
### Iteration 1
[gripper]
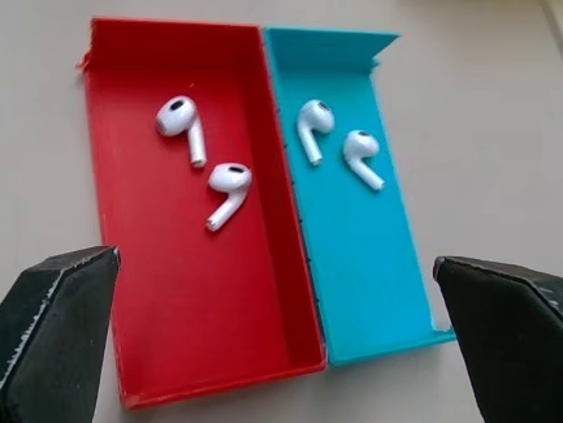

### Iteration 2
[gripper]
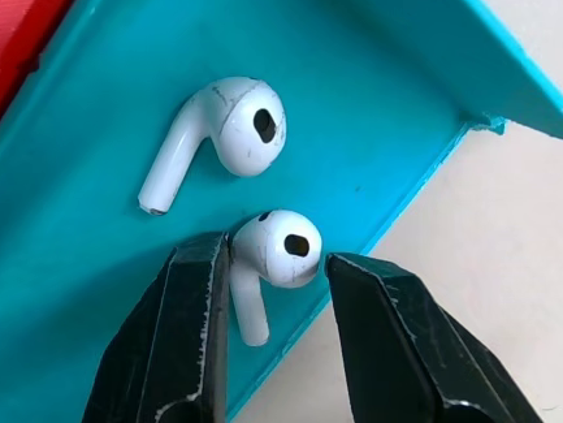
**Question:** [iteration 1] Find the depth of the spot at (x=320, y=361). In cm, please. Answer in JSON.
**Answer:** {"value_cm": 18.8}

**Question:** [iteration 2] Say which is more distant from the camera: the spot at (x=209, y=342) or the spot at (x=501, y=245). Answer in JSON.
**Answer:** {"value": "spot at (x=501, y=245)"}

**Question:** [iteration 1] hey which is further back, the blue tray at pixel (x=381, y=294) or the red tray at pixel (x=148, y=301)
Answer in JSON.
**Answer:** {"value": "blue tray"}

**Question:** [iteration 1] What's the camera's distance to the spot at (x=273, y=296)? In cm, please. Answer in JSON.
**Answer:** {"value_cm": 21.9}

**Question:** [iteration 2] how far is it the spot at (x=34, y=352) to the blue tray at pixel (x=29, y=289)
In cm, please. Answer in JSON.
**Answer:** {"value_cm": 1.4}

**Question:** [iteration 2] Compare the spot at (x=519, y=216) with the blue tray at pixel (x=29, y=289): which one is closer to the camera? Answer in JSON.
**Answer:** {"value": "blue tray at pixel (x=29, y=289)"}

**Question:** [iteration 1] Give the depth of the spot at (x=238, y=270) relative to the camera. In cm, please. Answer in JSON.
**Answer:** {"value_cm": 21.7}

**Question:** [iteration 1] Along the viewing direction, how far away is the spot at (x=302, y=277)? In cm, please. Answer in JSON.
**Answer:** {"value_cm": 20.2}

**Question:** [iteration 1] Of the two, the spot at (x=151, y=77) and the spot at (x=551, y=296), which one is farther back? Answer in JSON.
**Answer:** {"value": "spot at (x=151, y=77)"}

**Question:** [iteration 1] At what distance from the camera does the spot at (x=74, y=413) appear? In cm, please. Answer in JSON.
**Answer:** {"value_cm": 7.3}

